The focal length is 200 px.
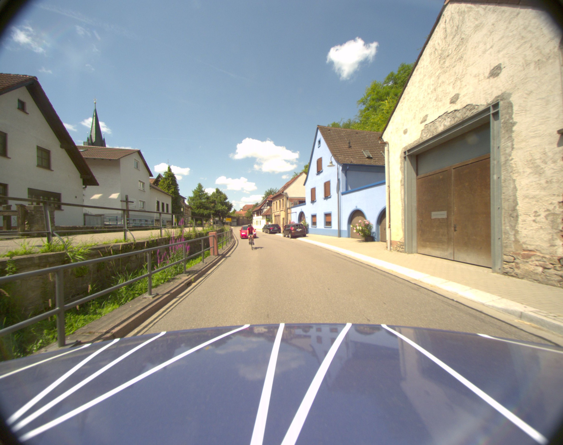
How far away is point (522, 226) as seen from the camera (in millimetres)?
4336

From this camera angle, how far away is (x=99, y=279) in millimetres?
4419

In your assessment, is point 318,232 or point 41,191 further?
point 318,232

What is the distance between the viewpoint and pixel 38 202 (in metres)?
12.2

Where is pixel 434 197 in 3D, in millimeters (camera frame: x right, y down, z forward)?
(5471, -962, 7105)

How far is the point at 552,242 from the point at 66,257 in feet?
29.9

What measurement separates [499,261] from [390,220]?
14.2ft

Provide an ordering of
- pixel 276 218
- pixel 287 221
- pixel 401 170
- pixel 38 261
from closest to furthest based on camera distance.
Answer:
pixel 38 261
pixel 401 170
pixel 287 221
pixel 276 218

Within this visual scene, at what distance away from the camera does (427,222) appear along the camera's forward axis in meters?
7.47

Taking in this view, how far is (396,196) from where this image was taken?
8.61 meters

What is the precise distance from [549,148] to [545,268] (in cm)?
236

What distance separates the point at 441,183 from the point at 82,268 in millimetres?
10175

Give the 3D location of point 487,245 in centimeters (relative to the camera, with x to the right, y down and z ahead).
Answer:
(561, 58, 541)

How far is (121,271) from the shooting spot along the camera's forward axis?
16.8 feet

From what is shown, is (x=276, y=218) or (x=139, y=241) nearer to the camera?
(x=139, y=241)

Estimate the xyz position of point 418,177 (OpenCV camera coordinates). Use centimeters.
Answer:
(542, -186, 787)

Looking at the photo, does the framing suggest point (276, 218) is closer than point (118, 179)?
No

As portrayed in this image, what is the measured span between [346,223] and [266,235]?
1242cm

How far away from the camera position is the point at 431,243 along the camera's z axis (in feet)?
23.8

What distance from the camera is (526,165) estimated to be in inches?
166

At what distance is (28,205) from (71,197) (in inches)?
125

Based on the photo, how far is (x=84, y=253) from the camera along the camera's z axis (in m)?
4.38

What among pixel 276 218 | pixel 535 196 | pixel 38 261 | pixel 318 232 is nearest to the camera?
pixel 38 261
